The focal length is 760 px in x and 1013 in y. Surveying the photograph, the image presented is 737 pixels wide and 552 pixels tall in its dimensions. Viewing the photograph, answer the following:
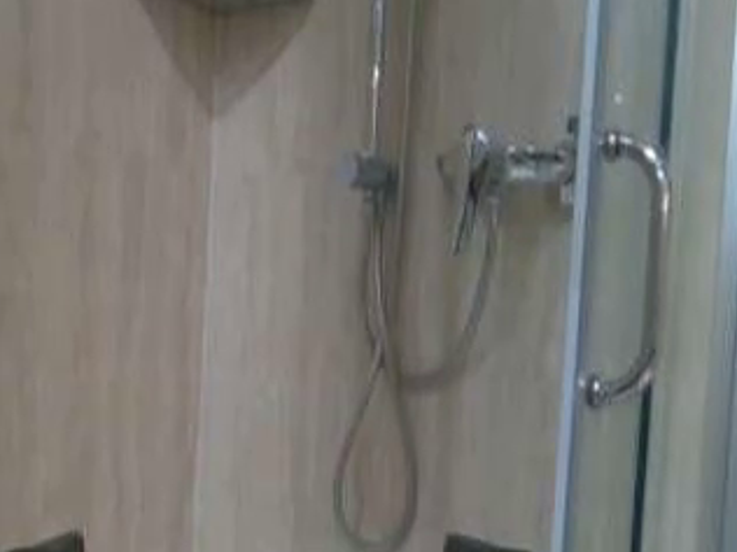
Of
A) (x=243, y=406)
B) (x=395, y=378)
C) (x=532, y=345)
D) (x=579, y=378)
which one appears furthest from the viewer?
(x=243, y=406)

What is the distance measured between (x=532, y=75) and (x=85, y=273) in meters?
0.710

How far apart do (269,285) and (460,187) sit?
382 mm

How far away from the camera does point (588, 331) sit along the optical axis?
1.959 feet

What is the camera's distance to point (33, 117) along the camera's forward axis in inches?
43.19

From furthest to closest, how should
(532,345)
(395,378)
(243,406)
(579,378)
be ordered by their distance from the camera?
(243,406)
(395,378)
(532,345)
(579,378)

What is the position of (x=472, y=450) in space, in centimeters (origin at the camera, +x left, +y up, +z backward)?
(-13.9, -18.6, -112.4)

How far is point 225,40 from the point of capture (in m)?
1.409

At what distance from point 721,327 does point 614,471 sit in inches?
14.75

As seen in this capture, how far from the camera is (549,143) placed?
108.3cm

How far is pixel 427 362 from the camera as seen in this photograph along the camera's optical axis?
45.84 inches

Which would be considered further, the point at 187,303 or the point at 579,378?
the point at 187,303

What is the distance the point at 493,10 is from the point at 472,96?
0.302ft

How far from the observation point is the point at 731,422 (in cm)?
91.3

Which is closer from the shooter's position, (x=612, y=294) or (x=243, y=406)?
(x=612, y=294)

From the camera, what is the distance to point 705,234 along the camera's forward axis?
935 mm

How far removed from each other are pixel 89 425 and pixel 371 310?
0.484m

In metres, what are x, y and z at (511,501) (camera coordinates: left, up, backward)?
(-0.188, -0.232, -1.091)

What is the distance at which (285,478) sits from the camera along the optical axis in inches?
51.05

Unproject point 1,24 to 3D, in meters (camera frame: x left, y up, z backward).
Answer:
(0.536, 0.279, -1.046)

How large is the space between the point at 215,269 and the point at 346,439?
36.4cm

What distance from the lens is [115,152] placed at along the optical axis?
122.9cm

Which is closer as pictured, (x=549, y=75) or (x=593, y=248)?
(x=593, y=248)
